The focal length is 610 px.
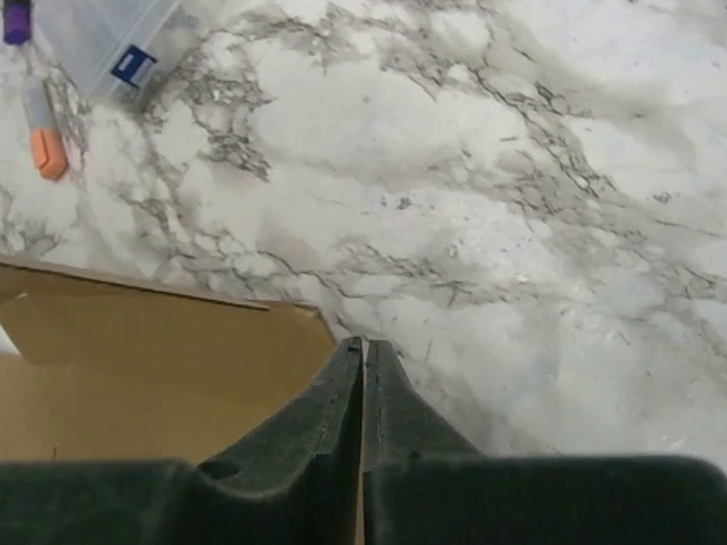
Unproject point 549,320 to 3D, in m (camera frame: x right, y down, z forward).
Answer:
(0.086, 0.022, 0.279)

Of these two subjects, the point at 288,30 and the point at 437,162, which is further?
the point at 288,30

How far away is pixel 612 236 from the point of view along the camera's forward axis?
0.893ft

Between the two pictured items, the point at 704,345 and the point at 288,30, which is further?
the point at 288,30

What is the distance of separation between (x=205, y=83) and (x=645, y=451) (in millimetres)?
372

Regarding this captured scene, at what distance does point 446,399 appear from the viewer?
0.30 metres

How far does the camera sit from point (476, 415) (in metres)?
0.29

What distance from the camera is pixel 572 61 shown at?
0.988 feet

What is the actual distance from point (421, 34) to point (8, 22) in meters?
0.46

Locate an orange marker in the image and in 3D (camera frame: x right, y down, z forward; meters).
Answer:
(44, 145), at (-0.266, -0.106, 0.516)

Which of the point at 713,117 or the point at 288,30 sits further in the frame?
the point at 288,30

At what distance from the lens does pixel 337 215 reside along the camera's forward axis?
35.6cm

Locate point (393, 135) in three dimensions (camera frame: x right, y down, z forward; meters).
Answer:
(0.018, -0.078, 0.348)

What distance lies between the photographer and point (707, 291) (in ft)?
0.81

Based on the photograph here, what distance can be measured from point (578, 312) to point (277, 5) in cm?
30.0

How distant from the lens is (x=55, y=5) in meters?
0.52

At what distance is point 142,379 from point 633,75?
32.9cm

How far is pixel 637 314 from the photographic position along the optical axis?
259 millimetres
